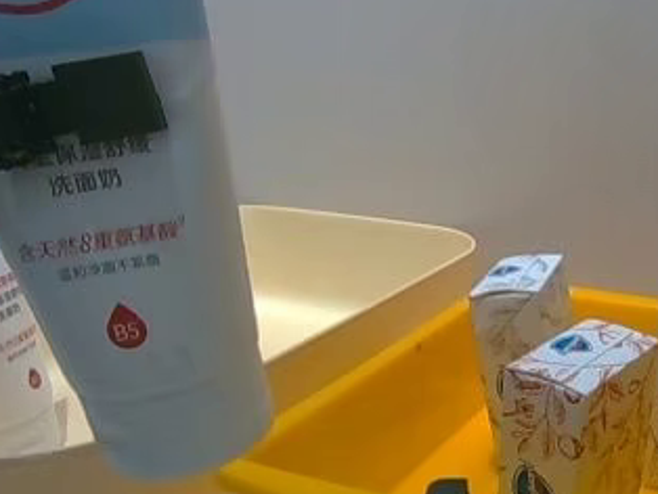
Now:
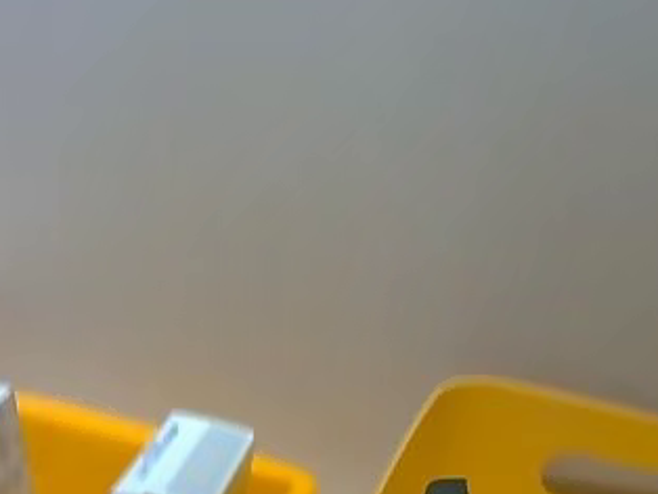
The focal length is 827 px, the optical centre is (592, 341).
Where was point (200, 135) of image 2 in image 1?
[652, 62]
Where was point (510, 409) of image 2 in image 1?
out of view
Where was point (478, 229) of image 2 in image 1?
out of view
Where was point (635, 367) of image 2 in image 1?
out of view
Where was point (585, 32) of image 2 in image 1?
out of view
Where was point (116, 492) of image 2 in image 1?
out of view
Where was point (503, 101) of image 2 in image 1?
out of view
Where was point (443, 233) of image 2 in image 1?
out of view
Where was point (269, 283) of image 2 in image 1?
out of view
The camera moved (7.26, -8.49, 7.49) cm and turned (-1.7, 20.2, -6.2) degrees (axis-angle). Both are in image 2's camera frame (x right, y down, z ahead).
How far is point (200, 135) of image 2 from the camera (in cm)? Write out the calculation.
In image 1: (652, 62)
Lens distortion: small
Corrected for the turn = (652, 62) rotated by (1.7, -20.2, 6.2) degrees = (387, 17)
Parallax in x = 387 − 200 = 187 px
Pixels from centre = 387 − 592 = -205 px
Depth = (focal length × move right − pixels from centre × move ahead) ÷ parallax = (827 × 7.26 − (-205) × 7.49) ÷ 187 = (6004.02 − (-1535.45)) ÷ 187 = 7539.47 ÷ 187 = 40.3 cm
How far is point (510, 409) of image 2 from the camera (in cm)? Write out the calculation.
In image 1: out of view, so can't triangulate
Depth by eye ≈ 41.5 cm
